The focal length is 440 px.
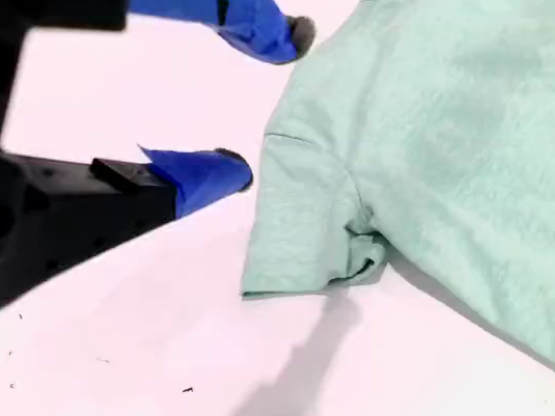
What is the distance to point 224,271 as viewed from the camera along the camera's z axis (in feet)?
0.734

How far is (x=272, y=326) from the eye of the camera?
0.626 feet

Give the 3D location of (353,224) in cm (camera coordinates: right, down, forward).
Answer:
(3.1, 0.7, 17.9)

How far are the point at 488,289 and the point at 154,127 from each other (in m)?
0.271

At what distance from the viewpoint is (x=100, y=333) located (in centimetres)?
25.5

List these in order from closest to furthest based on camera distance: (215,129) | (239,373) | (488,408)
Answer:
(488,408)
(239,373)
(215,129)

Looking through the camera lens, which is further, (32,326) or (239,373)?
(32,326)

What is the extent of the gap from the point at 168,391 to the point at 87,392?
5.7 cm

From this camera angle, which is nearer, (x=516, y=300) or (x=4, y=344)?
(x=516, y=300)

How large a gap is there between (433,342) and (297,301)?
0.193 feet

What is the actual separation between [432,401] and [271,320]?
0.073 meters

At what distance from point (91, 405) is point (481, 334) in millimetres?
187

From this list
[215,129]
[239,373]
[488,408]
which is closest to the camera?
[488,408]

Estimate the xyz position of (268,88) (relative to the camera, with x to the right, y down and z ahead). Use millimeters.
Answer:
(-6, -83, 279)

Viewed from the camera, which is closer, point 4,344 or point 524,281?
point 524,281

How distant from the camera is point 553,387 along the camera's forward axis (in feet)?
0.416

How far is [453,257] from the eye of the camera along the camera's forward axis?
14.8 centimetres

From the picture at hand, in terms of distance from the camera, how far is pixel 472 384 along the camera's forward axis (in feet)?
0.453

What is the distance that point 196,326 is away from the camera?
0.216 metres

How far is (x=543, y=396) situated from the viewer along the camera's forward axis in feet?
0.418

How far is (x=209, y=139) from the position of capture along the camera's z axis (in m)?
0.290

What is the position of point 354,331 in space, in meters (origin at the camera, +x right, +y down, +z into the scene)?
(0.029, 0.050, 0.168)

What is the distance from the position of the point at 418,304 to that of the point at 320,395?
0.165 feet
